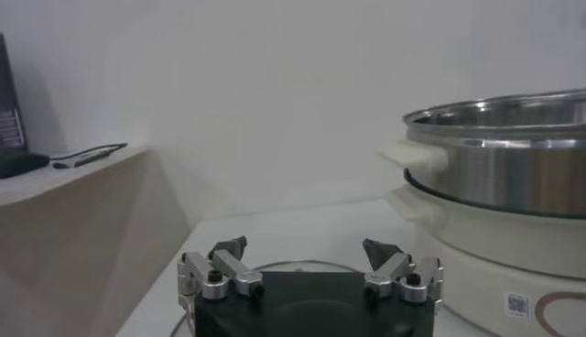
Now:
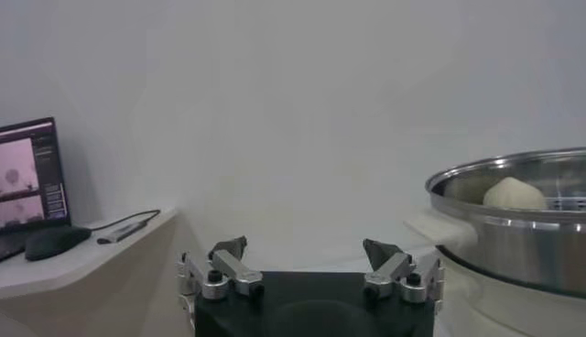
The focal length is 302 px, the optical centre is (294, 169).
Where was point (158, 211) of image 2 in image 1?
[126, 144]
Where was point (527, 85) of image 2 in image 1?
[518, 33]
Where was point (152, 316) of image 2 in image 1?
[122, 254]
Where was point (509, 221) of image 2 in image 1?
[483, 142]
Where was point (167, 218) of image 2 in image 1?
[135, 152]
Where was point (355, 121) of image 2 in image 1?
[338, 60]
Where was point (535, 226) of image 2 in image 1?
[507, 145]
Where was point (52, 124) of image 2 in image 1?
[1, 41]
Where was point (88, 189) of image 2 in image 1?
[49, 119]
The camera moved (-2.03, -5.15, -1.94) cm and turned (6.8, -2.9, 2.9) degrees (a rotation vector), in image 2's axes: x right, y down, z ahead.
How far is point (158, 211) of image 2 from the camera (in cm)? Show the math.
Match in image 1: (126, 144)
Lens distortion: small
Corrected for the turn = (126, 144) rotated by (-6.8, 2.9, -2.9) degrees = (146, 188)
Shift in y = 188 - 211 = -23 px
Pixels from centre = 188 - 169 = 19 px
Depth = (focal length × move down - pixels from centre × move ahead) / shift = (302 × (-5.15) - 19 × (-1.94)) / (-23) = (-1555.3 - (-36.86)) / (-23) = -1518.44 / (-23) = 66.0 cm
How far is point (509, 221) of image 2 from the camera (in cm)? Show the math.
Match in image 1: (483, 142)
Lens distortion: small
Corrected for the turn = (483, 142) rotated by (-6.8, 2.9, -2.9) degrees = (503, 167)
Shift in y = 167 - 221 = -54 px
Pixels from centre = 167 - 169 = -2 px
Depth = (focal length × move down - pixels from centre × move ahead) / shift = (302 × (-5.15) - (-2) × (-1.94)) / (-54) = (-1555.3 - 3.88) / (-54) = -1559.18 / (-54) = 28.9 cm
